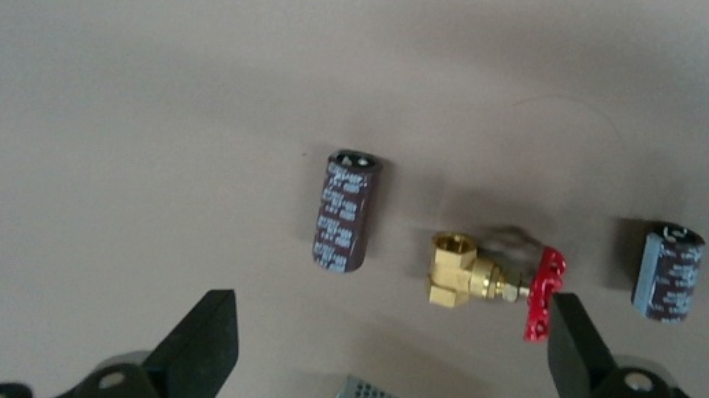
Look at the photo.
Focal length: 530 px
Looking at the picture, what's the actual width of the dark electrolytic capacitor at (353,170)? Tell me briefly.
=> The breadth of the dark electrolytic capacitor at (353,170) is about 2.6 centimetres.
